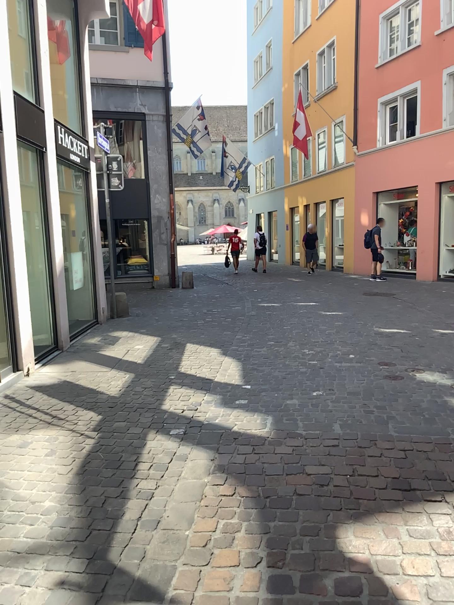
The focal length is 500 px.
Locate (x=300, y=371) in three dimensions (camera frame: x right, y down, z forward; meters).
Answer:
(0.69, 0.67, 4.84)

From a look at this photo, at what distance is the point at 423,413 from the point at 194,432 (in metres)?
1.65

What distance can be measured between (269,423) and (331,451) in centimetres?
62

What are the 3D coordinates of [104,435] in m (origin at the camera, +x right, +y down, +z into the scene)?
(-0.85, 0.92, 3.45)

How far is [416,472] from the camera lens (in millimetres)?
2730

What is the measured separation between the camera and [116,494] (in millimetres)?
2654

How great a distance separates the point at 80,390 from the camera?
4.48 meters

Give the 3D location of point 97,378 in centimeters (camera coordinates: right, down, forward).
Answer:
(-125, 74, 484)

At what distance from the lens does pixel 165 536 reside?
2.28m

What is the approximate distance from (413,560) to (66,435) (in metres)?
2.34

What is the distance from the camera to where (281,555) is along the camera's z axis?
82.0 inches

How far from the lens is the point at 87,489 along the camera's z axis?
106 inches

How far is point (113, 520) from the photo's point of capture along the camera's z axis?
2418mm

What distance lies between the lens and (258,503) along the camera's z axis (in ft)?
8.16

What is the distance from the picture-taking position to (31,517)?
95.3 inches

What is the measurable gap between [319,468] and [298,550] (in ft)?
2.50
